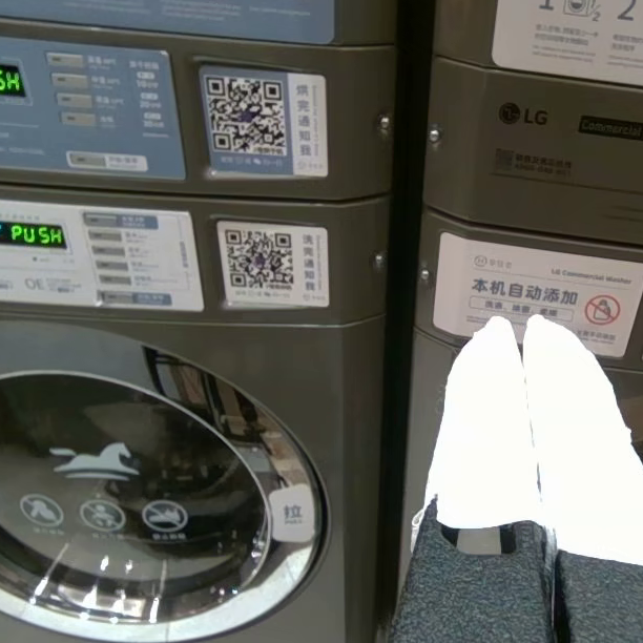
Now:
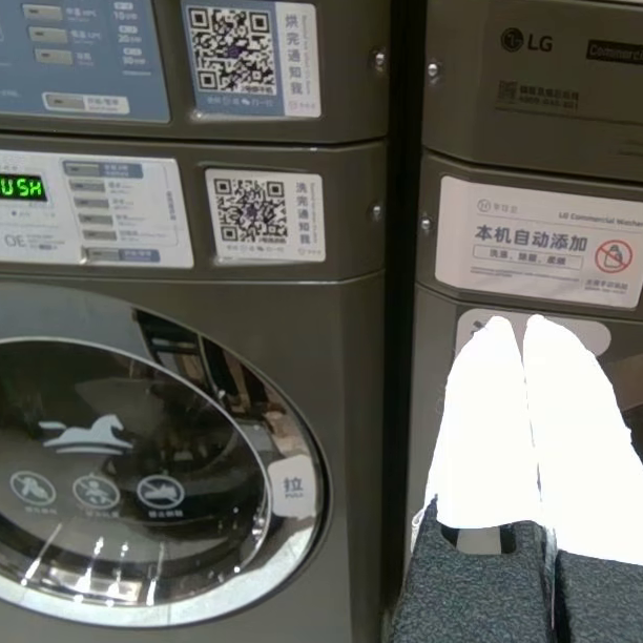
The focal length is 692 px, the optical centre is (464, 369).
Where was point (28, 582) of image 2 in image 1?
[37, 599]
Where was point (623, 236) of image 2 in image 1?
[611, 292]
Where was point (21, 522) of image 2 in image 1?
[30, 542]
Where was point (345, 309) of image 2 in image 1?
[346, 350]
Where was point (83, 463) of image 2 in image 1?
[90, 487]
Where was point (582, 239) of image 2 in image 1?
[573, 293]
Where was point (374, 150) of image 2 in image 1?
[377, 206]
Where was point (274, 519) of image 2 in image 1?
[274, 543]
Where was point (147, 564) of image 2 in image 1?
[150, 582]
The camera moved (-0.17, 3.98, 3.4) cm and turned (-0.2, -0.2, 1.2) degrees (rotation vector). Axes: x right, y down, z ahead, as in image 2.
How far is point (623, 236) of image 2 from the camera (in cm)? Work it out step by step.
Match in image 1: (611, 292)
Lens distortion: small
Corrected for the turn = (611, 292) rotated by (0.2, 0.2, -1.2) degrees = (612, 286)
Parallax in y = 286 - 236 = 50 px
Pixels from centre = 286 - 369 = -83 px
Depth = (focal length × move down - pixels from centre × move ahead) / parallax = (692 × 3.98 - (-83) × 3.4) / 50 = (2754.16 - (-282.2)) / 50 = 3036.36 / 50 = 60.7 cm
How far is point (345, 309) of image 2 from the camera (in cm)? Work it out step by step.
Match in image 1: (346, 350)
Lens distortion: small
Corrected for the turn = (346, 350) rotated by (0.2, 0.2, -1.2) degrees = (348, 350)
Parallax in y = 350 - 309 = 41 px
Pixels from centre = 350 - 369 = -19 px
Depth = (focal length × move down - pixels from centre × move ahead) / parallax = (692 × 3.98 - (-19) × 3.4) / 41 = (2754.16 - (-64.6)) / 41 = 2818.76 / 41 = 68.8 cm
